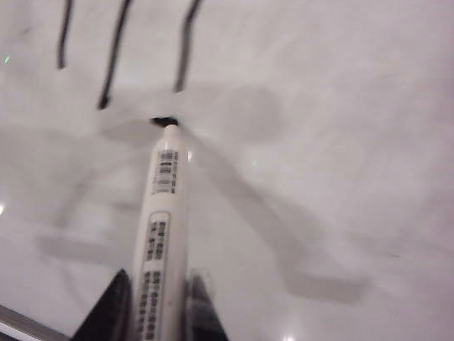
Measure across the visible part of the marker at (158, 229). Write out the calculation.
Actual size ≈ 1.4 cm
Endpoints: (138, 229), (186, 230)
Size in the image = √((186 − 138)² + (230 − 229)²) = 48 px
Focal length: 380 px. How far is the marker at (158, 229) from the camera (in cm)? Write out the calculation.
Distance = focal length × actual size ÷ size in the image = 380 × 1.4 ÷ 48 = 11.1 cm
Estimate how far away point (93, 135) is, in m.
0.191
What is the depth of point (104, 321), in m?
0.078
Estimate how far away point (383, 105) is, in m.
0.152
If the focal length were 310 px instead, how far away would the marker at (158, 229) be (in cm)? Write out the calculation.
Distance = focal length × actual size ÷ size in the image = 310 × 1.4 ÷ 48 = 9.0 cm
